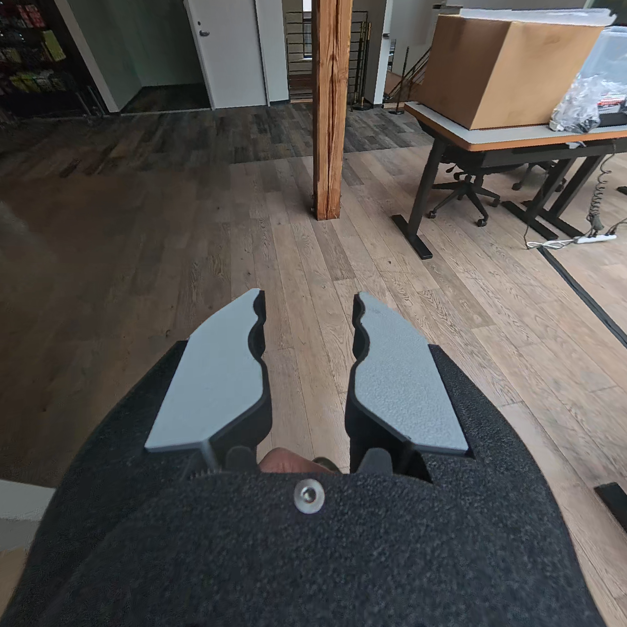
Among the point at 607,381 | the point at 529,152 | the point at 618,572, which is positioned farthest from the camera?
the point at 529,152

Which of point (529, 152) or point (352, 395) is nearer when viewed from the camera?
point (352, 395)

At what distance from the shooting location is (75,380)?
1.327 m

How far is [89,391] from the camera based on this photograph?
1288 millimetres

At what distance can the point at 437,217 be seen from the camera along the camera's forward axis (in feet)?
7.369

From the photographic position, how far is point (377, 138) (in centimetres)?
351.5

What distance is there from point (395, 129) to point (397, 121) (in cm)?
37.8

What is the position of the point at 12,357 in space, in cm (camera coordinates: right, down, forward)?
(-161.7, 23.8, 141.5)

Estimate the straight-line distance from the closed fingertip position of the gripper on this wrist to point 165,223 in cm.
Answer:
257.6

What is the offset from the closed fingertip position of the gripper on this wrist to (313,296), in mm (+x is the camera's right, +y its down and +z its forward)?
(5, -99, 1529)

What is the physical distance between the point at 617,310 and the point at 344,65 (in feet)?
7.068

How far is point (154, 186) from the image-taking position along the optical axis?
8.887ft

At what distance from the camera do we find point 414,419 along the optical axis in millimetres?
67

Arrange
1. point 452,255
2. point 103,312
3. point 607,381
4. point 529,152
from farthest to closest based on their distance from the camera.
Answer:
point 452,255
point 103,312
point 529,152
point 607,381

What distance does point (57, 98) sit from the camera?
4.069 metres

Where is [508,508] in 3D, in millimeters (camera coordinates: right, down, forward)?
(38, 38, 51)

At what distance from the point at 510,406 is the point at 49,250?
318.8 centimetres

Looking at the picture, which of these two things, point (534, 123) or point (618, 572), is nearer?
point (618, 572)

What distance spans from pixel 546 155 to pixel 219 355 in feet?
6.613

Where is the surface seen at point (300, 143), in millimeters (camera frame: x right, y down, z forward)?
(-169, -2224, 3448)

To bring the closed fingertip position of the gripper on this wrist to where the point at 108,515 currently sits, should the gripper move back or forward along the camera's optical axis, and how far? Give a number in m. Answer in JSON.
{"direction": "back", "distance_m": 0.094}

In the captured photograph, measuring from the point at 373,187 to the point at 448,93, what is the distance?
3.903 ft

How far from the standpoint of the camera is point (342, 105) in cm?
165.4

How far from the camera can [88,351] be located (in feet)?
4.715

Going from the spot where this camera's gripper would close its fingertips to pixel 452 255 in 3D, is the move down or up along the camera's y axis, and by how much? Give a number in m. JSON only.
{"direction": "up", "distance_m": 0.411}

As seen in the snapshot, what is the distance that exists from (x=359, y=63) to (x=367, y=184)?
3.343m

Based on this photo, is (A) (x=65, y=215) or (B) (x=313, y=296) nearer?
(B) (x=313, y=296)
